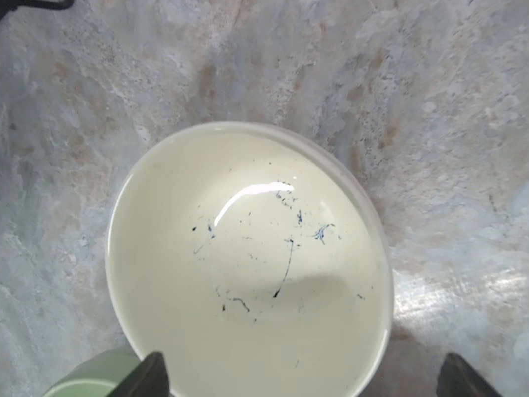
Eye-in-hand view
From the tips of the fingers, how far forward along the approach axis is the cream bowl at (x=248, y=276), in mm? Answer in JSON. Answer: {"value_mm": 75}
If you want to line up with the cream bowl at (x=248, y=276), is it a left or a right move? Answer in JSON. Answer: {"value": "left"}
